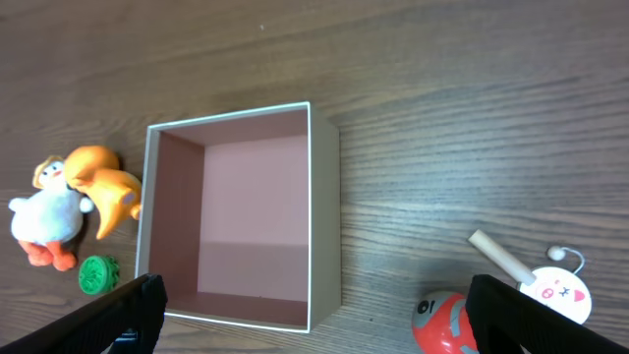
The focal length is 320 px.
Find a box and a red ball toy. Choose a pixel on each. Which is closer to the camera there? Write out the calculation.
Box: at (239, 239), depth ≈ 38.6 cm
Red ball toy: at (442, 329), depth ≈ 24.2 cm
Depths: 24.2 < 38.6
Answer: red ball toy
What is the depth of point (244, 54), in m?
0.429
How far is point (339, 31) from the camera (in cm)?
38.1
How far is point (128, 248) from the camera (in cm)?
45.2
